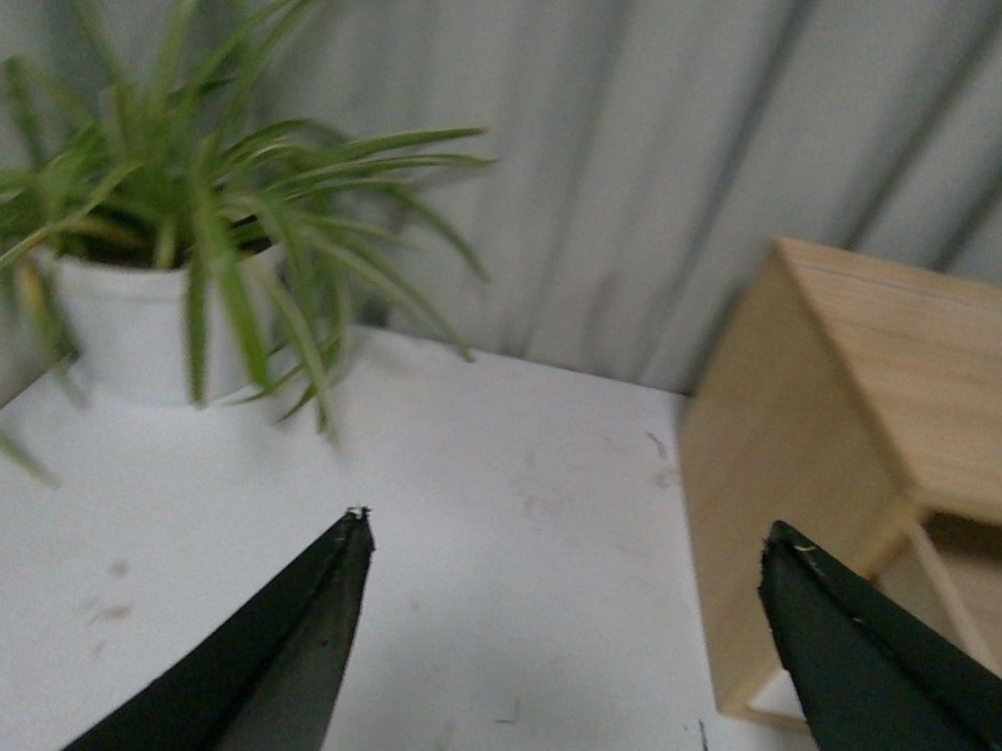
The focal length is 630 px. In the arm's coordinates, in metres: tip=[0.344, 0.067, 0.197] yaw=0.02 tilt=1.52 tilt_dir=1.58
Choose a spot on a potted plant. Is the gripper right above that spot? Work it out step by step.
Potted plant: pixel (158, 180)
Spot straight below the gripper: below the image
Gap right in the image ~ -0.229 m
Gap up in the image ~ 0.357 m
Image right, in the arm's axes = (cos(yaw), sin(yaw)) = (cos(0.02), sin(0.02)) = (1.000, 0.020)
Image up, in the arm's axes = (-sin(yaw), cos(yaw)) = (-0.020, 1.000)
Move = gap right * image right + gap up * image up = -0.229 * (1.000, 0.020) + 0.357 * (-0.020, 1.000) = (-0.236, 0.352) m
Goal = tip + move = (0.344, 0.067) + (-0.236, 0.352) = (0.108, 0.419) m
Length of the move = sqrt((-0.236)**2 + 0.352**2) = 0.424 m
Lined up (within 0.02 m)? 0.424 >= 0.02, so no
